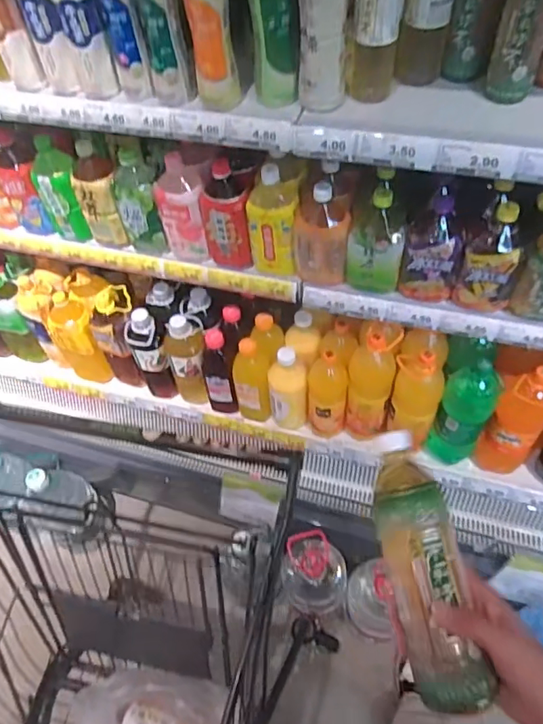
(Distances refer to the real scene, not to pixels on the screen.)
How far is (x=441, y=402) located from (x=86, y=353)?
822 millimetres

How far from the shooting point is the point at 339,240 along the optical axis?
0.887m

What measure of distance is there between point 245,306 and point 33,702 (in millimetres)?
876

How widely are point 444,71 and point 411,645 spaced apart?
74.9 centimetres

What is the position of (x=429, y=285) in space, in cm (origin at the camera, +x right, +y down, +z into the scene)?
(27.6, -13.3, 90.1)

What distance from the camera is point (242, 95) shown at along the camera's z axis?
0.773 m

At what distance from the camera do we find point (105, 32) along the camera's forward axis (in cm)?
74.5

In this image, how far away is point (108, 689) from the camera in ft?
2.524

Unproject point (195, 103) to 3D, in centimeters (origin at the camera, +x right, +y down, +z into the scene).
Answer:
(-11.4, -38.8, 77.6)

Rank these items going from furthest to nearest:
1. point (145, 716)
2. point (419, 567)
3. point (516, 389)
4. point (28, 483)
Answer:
point (28, 483), point (516, 389), point (145, 716), point (419, 567)

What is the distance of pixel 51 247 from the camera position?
3.597 feet

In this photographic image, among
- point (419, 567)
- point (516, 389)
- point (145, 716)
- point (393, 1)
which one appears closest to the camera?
point (419, 567)

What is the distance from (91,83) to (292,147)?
33.0 cm

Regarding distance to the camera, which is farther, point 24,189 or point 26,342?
point 26,342

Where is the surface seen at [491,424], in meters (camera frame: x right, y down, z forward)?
(0.444, 0.126, 1.041)

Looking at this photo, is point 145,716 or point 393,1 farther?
point 145,716

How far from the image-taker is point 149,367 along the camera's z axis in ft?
4.002

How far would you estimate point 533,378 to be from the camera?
0.937 metres

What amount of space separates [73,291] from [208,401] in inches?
16.53

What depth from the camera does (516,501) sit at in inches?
43.84

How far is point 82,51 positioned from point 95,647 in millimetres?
974

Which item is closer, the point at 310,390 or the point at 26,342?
the point at 310,390

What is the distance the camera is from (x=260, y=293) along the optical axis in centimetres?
101.9
